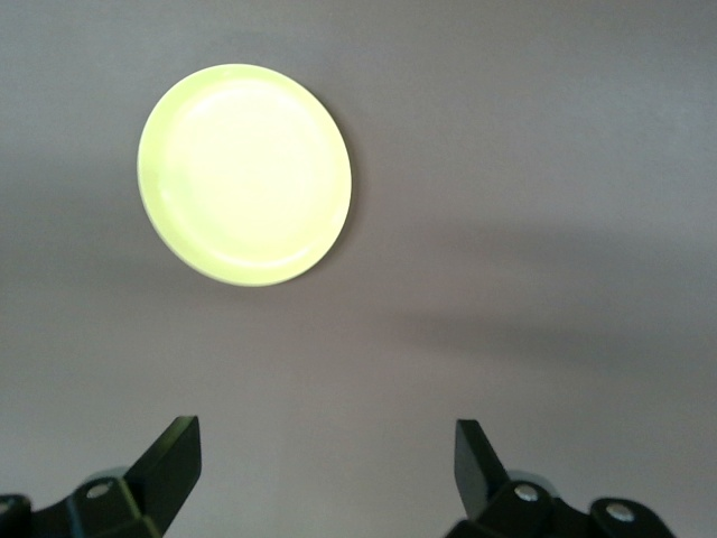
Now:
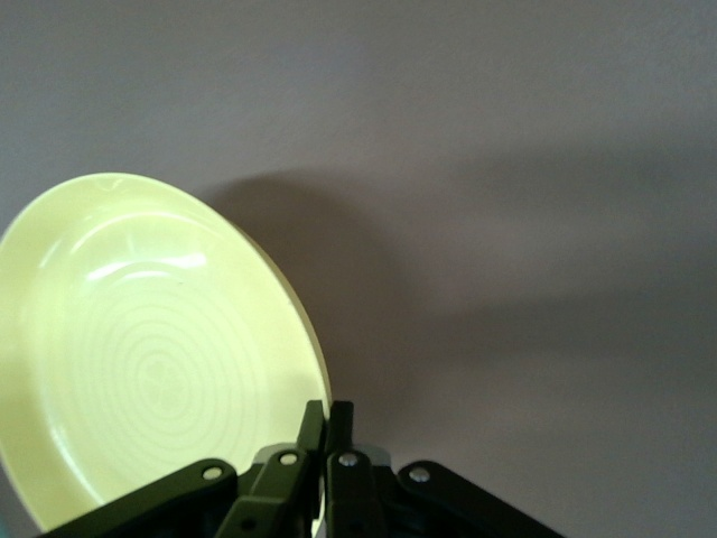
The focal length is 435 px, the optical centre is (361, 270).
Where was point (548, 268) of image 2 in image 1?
[401, 204]
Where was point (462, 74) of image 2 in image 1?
[379, 72]
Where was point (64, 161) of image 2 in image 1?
[104, 42]
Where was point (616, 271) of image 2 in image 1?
[439, 217]
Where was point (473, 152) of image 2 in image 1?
[375, 121]
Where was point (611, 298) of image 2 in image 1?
[433, 233]
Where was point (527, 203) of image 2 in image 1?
[398, 161]
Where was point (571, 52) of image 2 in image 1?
[442, 79]
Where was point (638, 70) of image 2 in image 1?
[474, 101]
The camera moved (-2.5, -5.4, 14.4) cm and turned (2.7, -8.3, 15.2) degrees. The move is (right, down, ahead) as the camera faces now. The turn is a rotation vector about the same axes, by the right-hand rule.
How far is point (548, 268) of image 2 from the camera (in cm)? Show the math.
In image 1: (401, 204)
Lens distortion: small
Corrected for the turn = (401, 204) rotated by (-2.7, 8.3, -15.2) degrees = (448, 207)
Parallax in x = 448 - 548 = -100 px
Pixels from centre = 448 - 361 = 87 px
Depth = (focal length * move right - pixels from centre * move ahead) / parallax = (435 * (-2.5) - 87 * 14.4) / (-100) = (-1087.5 - 1252.8) / (-100) = -2340.3 / (-100) = 23.4 cm
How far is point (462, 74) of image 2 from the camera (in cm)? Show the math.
In image 1: (379, 72)
Lens distortion: small
Corrected for the turn = (379, 72) rotated by (-2.7, 8.3, -15.2) degrees = (391, 89)
Parallax in x = 391 - 462 = -71 px
Pixels from centre = 391 - 361 = 30 px
Depth = (focal length * move right - pixels from centre * move ahead) / parallax = (435 * (-2.5) - 30 * 14.4) / (-71) = (-1087.5 - 432) / (-71) = -1519.5 / (-71) = 21.4 cm
